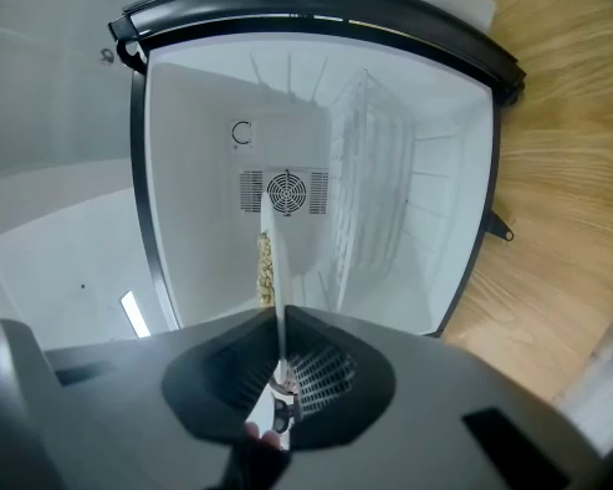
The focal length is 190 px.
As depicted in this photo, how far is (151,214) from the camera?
16.3cm

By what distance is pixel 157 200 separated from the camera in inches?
6.37

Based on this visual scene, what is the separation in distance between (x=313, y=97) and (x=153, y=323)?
10.291 ft

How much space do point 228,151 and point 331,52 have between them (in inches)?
10.37

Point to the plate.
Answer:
(279, 276)

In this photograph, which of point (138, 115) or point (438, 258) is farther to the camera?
point (438, 258)

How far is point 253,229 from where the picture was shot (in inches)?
15.42

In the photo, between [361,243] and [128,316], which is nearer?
[361,243]

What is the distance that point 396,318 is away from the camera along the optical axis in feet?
0.99

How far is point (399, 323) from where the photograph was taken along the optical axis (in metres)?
0.29

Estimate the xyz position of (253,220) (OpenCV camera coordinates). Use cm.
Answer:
(-11.3, -5.0, 38.3)

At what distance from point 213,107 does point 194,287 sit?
11.61 inches

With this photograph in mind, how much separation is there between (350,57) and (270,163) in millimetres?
237

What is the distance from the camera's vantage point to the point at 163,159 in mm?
158

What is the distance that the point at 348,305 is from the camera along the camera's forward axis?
33.8 cm

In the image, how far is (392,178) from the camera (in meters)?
0.36

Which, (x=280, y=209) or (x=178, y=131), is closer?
(x=178, y=131)

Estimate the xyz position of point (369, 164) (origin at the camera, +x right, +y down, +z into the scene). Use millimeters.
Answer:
(129, -155, 344)
